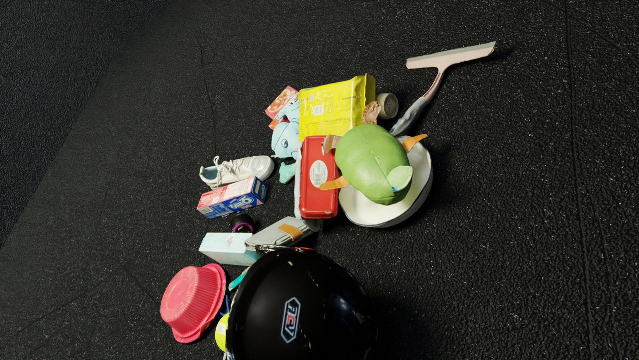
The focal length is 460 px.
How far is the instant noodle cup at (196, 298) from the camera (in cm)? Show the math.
Opposite edges: (221, 267), (174, 338)
Real size across the line of sight ≈ 19.8 cm
Size in the image = √((221 − 174)² + (338 − 267)²) = 85 px
Distance from the camera = focal length × real size ÷ size in the image = 460 × 19.8 ÷ 85 = 107.2 cm
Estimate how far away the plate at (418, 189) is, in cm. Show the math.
Opposite edges: (345, 215), (432, 164)
Real size across the line of sight ≈ 19.8 cm
Size in the image = √((432 − 345)² + (215 − 164)²) = 101 px
Distance from the camera = focal length × real size ÷ size in the image = 460 × 19.8 ÷ 101 = 90.2 cm
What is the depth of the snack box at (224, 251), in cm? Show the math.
Opposite edges: (198, 250), (255, 252)
Real size across the line of sight ≈ 13.2 cm
Size in the image = √((255 − 198)² + (252 − 250)²) = 57 px
Distance from the camera = focal length × real size ÷ size in the image = 460 × 13.2 ÷ 57 = 106.5 cm
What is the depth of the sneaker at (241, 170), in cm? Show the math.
Opposite edges: (199, 174), (273, 162)
Real size across the line of sight ≈ 20.7 cm
Size in the image = √((273 − 199)² + (174 − 162)²) = 75 px
Distance from the camera = focal length × real size ÷ size in the image = 460 × 20.7 ÷ 75 = 127.0 cm
